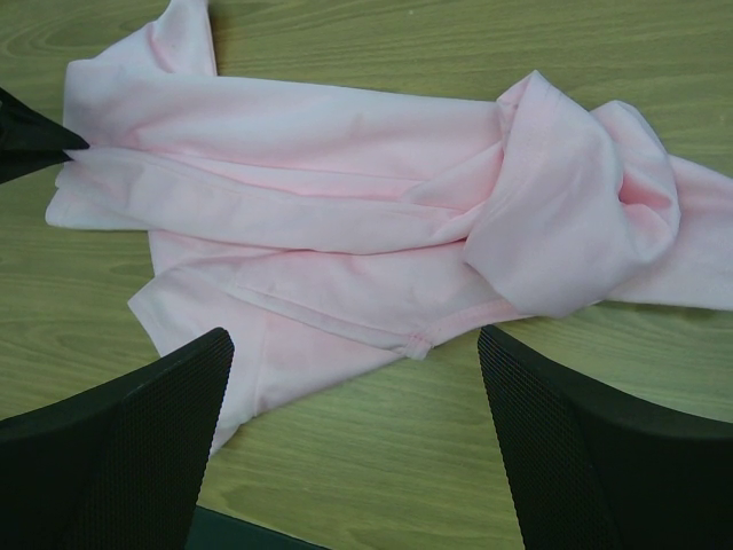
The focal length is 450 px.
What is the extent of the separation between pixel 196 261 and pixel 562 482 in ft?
1.067

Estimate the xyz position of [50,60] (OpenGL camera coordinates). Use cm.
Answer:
(-29.7, 20.4, -41.8)

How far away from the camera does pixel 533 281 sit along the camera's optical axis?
246 millimetres

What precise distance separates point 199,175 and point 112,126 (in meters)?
0.083

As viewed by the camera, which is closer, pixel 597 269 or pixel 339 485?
pixel 597 269

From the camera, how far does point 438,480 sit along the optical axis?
29.2 centimetres

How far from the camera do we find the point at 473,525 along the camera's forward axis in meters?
0.284

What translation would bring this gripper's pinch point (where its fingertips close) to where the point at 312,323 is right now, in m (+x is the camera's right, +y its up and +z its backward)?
(-0.035, -0.013, -0.172)

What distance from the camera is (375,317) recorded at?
304 mm

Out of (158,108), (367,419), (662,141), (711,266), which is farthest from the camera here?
(158,108)

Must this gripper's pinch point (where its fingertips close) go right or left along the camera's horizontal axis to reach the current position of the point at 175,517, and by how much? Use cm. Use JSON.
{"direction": "left", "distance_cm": 4.1}

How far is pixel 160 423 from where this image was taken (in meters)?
0.101

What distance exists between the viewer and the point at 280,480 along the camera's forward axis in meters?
0.331

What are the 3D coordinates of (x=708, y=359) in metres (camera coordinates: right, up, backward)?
(0.184, -0.044, -0.243)

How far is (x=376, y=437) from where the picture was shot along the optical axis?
0.307 metres

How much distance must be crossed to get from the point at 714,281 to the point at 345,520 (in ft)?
0.880

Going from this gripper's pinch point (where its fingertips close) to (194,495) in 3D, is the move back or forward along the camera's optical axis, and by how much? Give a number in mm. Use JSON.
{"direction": "back", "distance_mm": 30}

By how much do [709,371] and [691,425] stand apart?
0.223 m

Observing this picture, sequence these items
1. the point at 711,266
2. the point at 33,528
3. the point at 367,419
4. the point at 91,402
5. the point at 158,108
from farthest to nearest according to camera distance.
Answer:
the point at 158,108
the point at 367,419
the point at 711,266
the point at 91,402
the point at 33,528

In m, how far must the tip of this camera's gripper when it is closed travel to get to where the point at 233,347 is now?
0.042

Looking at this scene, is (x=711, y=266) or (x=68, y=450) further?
(x=711, y=266)

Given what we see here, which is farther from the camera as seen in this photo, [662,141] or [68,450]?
[662,141]

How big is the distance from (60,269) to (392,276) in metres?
0.318

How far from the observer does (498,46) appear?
282mm

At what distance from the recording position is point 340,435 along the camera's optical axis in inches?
12.42

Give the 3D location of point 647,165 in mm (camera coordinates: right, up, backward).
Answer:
(145, 58, -232)

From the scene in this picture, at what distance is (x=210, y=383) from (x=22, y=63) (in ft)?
1.570
